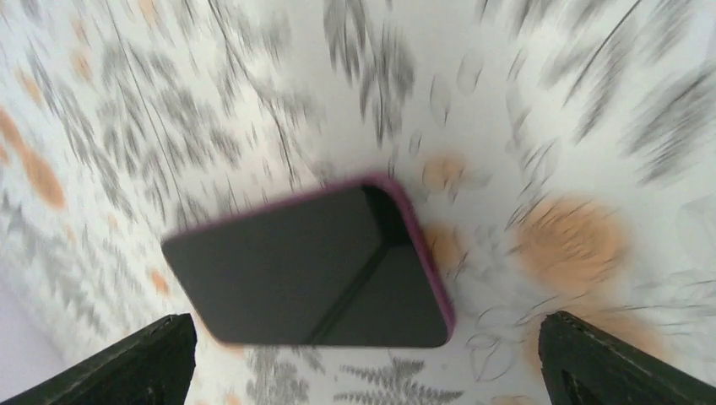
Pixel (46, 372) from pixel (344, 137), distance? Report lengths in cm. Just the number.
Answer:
56.3
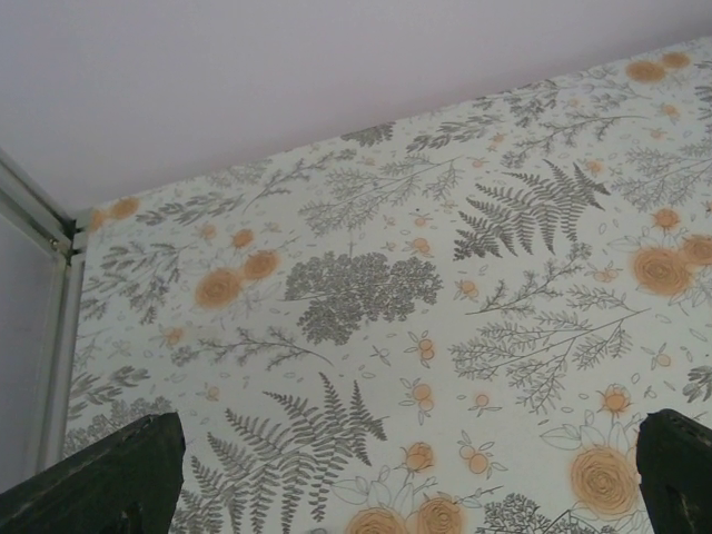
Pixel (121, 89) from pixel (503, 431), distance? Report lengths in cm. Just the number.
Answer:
42.4
